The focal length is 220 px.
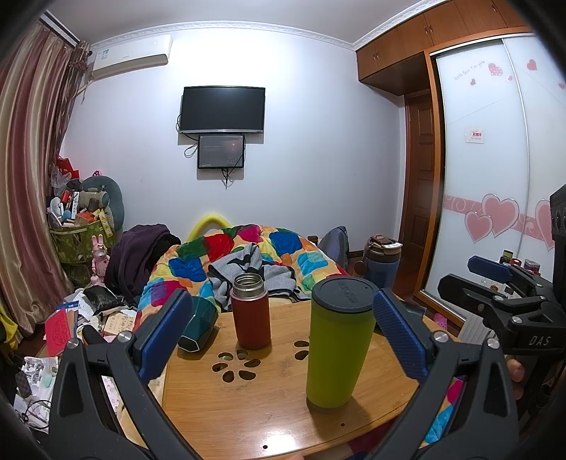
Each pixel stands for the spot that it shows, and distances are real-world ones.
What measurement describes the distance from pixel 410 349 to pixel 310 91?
232.1 centimetres

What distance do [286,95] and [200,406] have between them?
2.24m

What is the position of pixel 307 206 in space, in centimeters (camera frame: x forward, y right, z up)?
(217.3, 24.5, 23.2)

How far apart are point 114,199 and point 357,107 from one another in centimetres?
262.6

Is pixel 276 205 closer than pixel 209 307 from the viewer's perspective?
No

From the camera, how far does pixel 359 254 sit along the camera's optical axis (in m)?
2.52

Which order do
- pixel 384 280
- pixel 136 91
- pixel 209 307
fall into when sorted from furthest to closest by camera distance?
pixel 136 91 > pixel 384 280 > pixel 209 307

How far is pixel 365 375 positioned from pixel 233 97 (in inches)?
80.56

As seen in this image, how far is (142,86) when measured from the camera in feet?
4.60

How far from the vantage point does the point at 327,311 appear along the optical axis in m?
0.17

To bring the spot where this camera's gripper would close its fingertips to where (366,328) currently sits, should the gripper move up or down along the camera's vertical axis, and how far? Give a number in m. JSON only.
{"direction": "down", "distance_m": 0.053}

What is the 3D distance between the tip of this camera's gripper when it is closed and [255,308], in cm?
20.7

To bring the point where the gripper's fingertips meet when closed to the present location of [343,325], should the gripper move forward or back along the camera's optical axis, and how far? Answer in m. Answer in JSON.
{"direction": "forward", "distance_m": 0.033}

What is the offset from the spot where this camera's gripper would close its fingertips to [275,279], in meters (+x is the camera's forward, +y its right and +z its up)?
(0.609, -0.028, -0.139)

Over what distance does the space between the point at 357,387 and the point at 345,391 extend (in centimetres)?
7.4

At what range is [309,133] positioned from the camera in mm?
1989

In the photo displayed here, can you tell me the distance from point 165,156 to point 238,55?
3.975ft

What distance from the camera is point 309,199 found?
216.1 centimetres

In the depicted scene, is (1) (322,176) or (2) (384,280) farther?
(1) (322,176)

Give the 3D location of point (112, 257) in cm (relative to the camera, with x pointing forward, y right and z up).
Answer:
(74.0, -75.9, -12.4)

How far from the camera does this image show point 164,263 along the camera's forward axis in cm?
83.6

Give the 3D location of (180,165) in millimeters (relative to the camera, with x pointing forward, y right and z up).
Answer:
(1730, -919, 572)

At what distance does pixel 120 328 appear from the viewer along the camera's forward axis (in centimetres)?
55.1

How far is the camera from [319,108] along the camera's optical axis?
6.395ft

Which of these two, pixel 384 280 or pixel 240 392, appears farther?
pixel 384 280

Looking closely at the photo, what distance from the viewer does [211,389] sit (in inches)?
9.51

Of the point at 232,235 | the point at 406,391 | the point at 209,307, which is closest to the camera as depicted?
the point at 406,391
